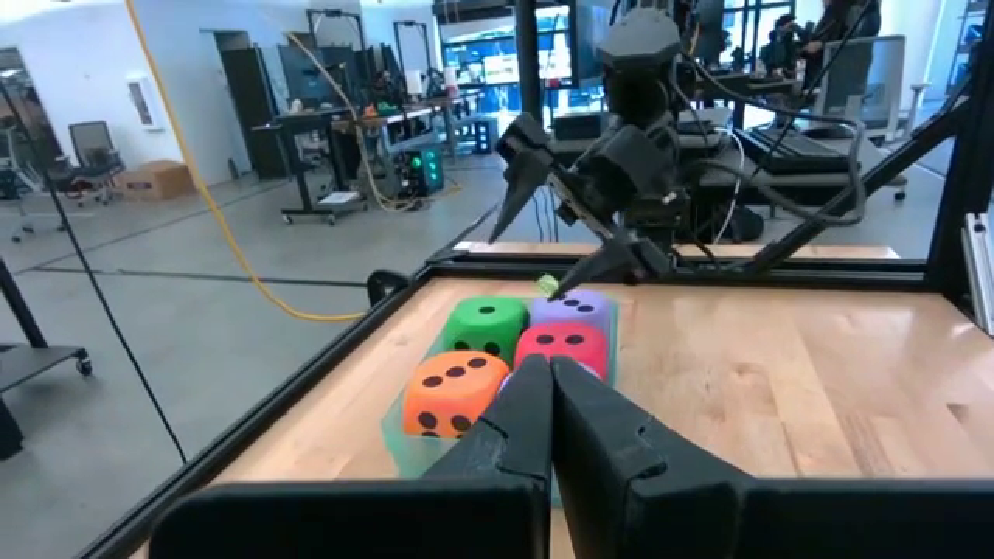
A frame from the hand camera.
1. From the tips of the fingers, how far is it to the green die at (x=488, y=319)? Answer in a sentence.
The gap is 41.3 cm.
2. Should the hand be moved left or right to match up with the purple die at (x=581, y=305)? Tell me briefly.
Right, no doubt.
3. Work out how far left or right the dice at (x=575, y=340) is from the claw. Tell me briefly.
Close to 5.7 cm to the right.
4. how far do the fingers have to go forward to get to the purple die at (x=581, y=305)
Tell me briefly.
Approximately 39.3 cm.
